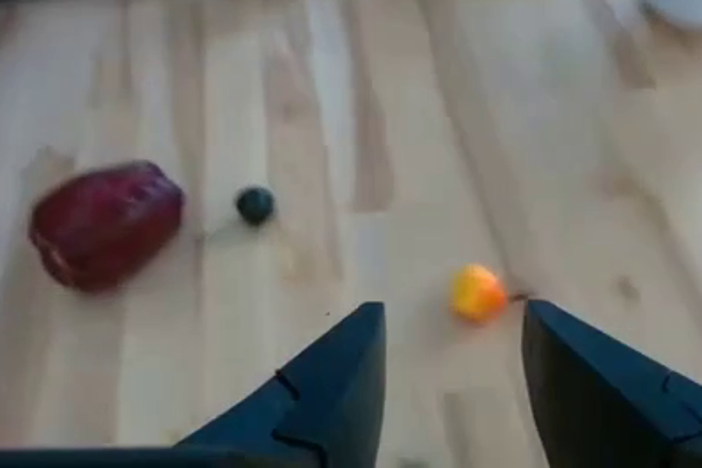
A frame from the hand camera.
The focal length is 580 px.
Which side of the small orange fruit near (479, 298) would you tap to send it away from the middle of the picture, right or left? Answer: left
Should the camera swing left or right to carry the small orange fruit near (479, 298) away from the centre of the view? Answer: left
